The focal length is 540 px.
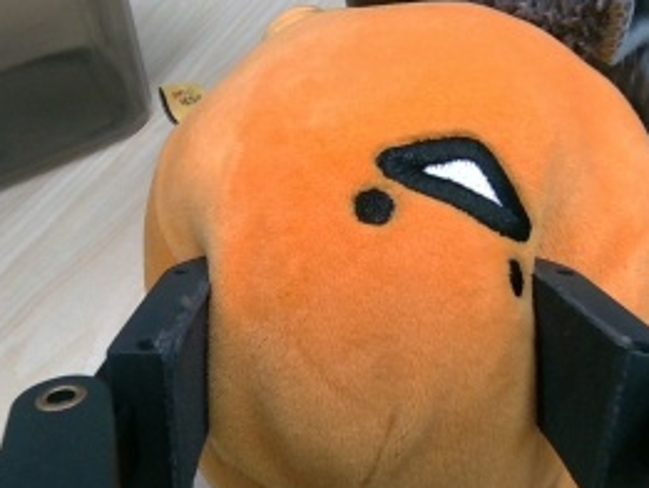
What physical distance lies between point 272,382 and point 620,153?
0.07 meters

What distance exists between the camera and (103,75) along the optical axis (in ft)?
0.80

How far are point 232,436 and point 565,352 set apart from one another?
0.05 m

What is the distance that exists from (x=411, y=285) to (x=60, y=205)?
0.20 meters

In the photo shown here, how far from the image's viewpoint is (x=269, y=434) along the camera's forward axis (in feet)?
0.26

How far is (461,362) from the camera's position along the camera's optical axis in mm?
79

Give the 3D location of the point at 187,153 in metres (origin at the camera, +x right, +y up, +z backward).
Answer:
(-0.025, 0.016, -0.098)

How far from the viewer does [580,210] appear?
93 millimetres

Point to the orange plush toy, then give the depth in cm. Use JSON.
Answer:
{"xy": [401, 270], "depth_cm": 8.1}

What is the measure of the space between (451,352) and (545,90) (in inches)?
1.97

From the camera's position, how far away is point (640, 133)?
0.343ft

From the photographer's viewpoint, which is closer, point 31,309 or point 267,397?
point 267,397

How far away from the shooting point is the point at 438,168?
87mm

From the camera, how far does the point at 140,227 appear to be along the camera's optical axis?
0.22 m

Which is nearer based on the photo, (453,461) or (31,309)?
(453,461)

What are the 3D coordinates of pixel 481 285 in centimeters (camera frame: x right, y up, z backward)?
(2.3, -0.6, -8.1)

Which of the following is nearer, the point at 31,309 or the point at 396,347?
the point at 396,347

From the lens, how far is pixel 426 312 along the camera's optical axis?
79 mm
